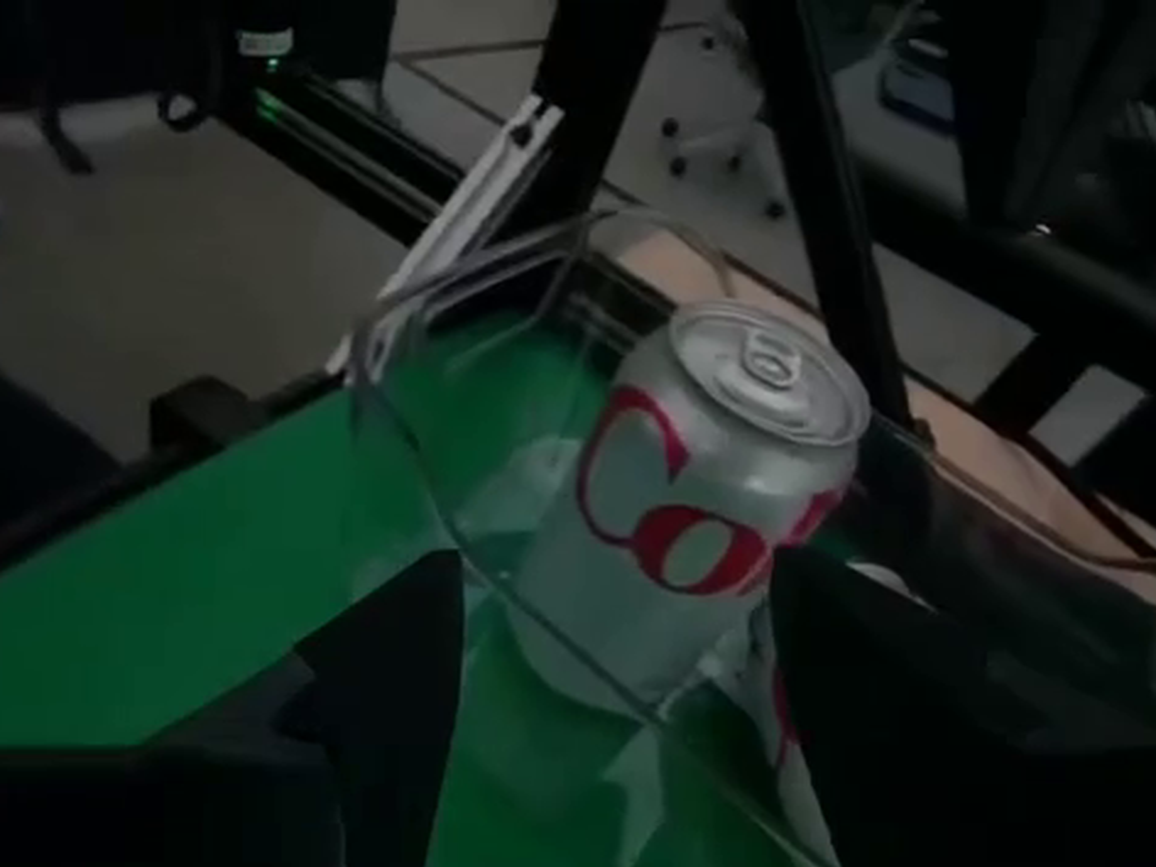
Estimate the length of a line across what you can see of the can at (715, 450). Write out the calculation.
Real size ≈ 10.6 cm
Edge pixels: (572, 638), (806, 333)
Size in the image = √((806 − 572)² + (638 − 333)²) = 384 px
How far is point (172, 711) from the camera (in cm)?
22.4
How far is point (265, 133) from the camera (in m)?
0.48
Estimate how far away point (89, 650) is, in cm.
22.8
